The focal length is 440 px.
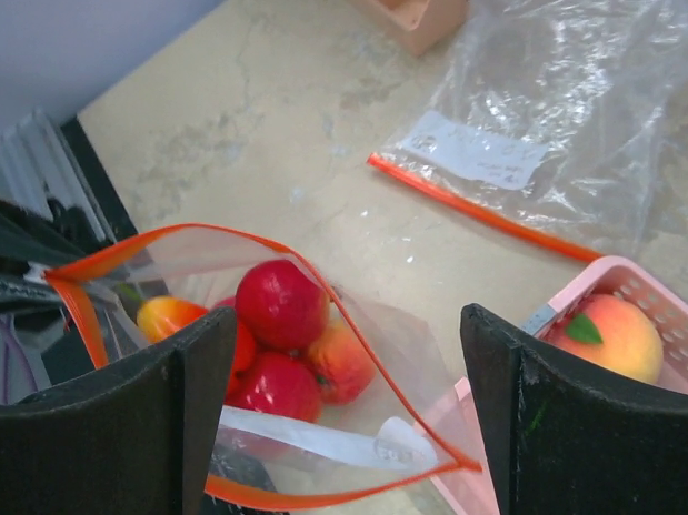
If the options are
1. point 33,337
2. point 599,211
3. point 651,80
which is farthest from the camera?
point 33,337

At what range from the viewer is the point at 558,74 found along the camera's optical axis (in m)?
0.40

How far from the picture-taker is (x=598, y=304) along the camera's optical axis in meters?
0.31

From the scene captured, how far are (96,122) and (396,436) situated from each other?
2.018 ft

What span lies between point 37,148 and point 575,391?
0.75 meters

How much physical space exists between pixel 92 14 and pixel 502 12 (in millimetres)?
520

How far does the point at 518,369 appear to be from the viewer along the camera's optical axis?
0.10 meters

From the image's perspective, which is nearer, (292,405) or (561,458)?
(561,458)

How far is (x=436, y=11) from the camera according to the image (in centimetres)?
47.4

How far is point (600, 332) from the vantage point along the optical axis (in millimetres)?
297

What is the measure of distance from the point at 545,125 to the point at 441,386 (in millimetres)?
259

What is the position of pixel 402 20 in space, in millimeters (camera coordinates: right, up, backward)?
(72, 290, -534)

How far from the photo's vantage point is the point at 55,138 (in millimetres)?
620

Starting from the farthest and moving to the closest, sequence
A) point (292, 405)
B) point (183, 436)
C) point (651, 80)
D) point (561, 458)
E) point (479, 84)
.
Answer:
point (479, 84), point (651, 80), point (292, 405), point (183, 436), point (561, 458)

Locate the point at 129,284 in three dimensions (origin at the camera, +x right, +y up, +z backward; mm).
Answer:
(-113, -14, -230)

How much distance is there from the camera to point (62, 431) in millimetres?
61

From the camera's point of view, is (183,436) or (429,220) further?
(429,220)

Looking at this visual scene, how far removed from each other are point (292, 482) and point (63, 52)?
2.035 feet

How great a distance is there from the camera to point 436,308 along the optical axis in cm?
41.2

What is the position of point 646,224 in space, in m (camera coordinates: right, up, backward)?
(0.276, 0.030, -0.390)

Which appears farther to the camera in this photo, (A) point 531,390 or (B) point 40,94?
(B) point 40,94

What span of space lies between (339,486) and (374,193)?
0.29 meters

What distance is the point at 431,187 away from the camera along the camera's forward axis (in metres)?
0.44
